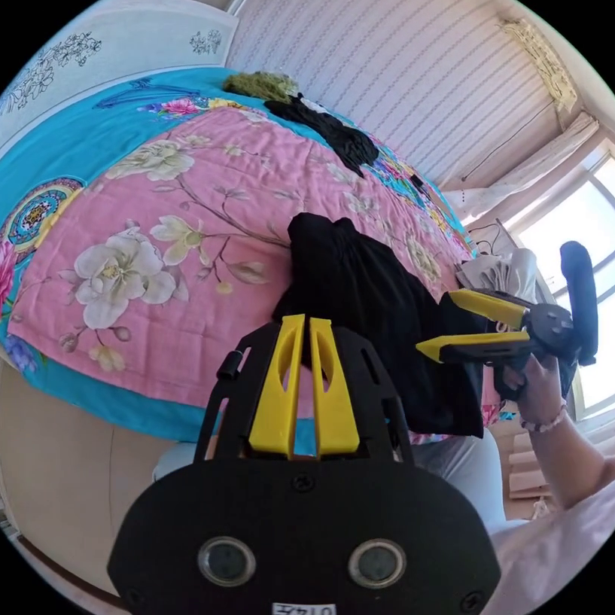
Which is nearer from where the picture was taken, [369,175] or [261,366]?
[261,366]

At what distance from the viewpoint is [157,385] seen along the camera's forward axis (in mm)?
163

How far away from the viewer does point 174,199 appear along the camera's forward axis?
0.753 feet

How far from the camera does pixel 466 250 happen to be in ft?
3.34

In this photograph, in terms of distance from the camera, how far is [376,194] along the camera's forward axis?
1.905 feet

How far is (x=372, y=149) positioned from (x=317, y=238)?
918mm

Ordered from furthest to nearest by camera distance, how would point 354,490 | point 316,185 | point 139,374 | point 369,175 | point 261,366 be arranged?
point 369,175
point 316,185
point 139,374
point 261,366
point 354,490

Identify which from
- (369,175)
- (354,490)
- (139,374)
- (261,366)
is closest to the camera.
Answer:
(354,490)

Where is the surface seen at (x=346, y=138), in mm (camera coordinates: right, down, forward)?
(162, -727, 732)

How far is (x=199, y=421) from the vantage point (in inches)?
7.24

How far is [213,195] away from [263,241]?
0.11 meters

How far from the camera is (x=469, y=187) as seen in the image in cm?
149.2

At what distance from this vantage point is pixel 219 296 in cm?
21.5

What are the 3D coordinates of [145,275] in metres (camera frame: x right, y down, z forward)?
(-0.165, -0.034, 0.178)

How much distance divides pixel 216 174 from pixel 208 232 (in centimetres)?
14.7

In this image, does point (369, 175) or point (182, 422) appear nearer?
point (182, 422)

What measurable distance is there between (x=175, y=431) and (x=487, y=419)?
742 mm

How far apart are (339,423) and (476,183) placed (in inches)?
96.37

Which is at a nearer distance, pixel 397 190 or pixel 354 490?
pixel 354 490

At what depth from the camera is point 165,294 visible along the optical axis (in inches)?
7.27

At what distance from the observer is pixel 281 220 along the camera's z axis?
30.9 centimetres

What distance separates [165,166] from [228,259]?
0.22 metres

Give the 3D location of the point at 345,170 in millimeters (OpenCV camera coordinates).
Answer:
(114, -418, 564)
